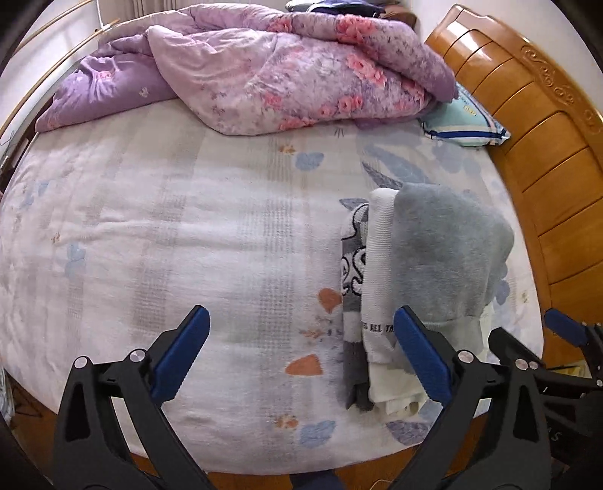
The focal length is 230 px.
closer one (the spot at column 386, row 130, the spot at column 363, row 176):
The spot at column 363, row 176.
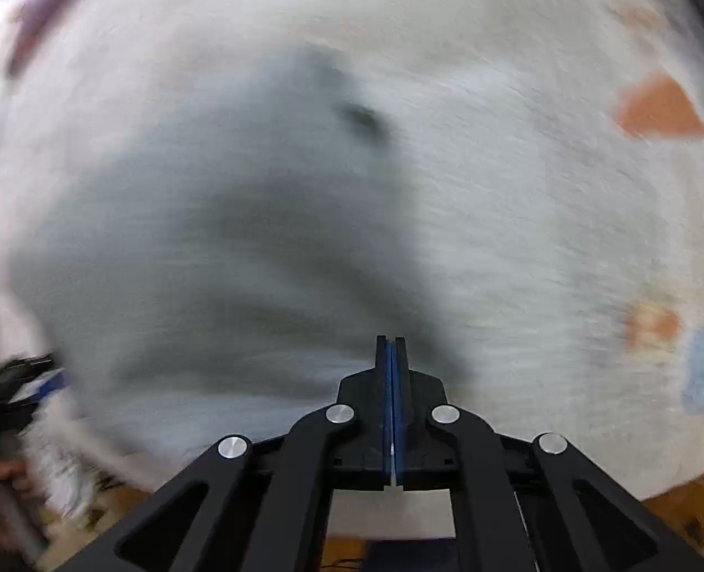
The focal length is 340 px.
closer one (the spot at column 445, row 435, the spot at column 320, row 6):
The spot at column 445, row 435.
